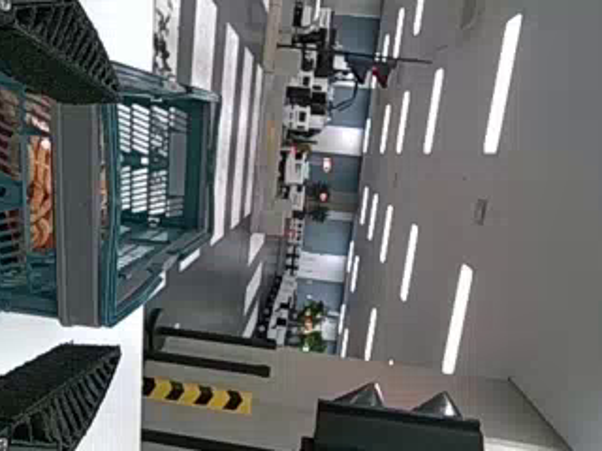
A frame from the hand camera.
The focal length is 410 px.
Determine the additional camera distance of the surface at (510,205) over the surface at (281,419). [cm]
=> 107 centimetres.
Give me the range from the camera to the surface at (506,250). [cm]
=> 357 centimetres.
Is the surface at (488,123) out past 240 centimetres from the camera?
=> Yes.
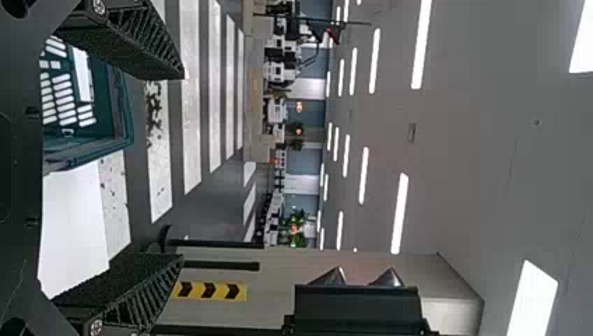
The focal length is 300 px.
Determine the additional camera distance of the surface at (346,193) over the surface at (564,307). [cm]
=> 655 centimetres.
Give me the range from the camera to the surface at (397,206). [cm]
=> 440 centimetres.
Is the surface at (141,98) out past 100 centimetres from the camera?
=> Yes.
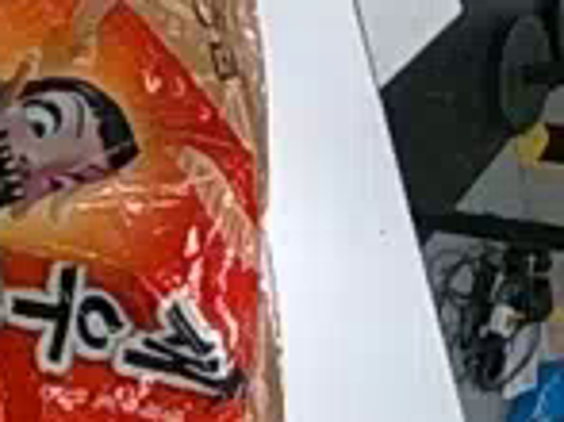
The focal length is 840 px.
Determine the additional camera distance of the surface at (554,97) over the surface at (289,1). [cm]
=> 205 centimetres.
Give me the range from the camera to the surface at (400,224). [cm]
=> 57 centimetres.
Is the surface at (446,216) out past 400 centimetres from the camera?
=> No.
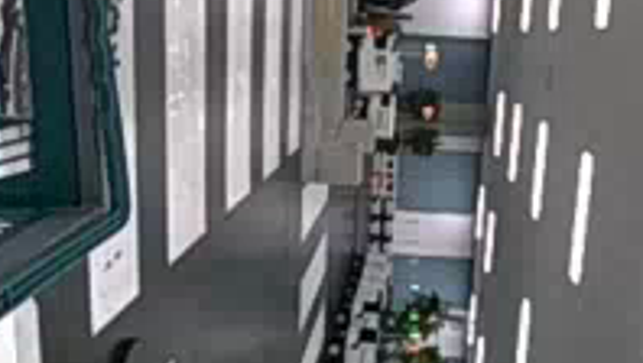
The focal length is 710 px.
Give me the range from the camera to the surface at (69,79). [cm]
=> 39 centimetres.
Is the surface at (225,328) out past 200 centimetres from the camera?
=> Yes.
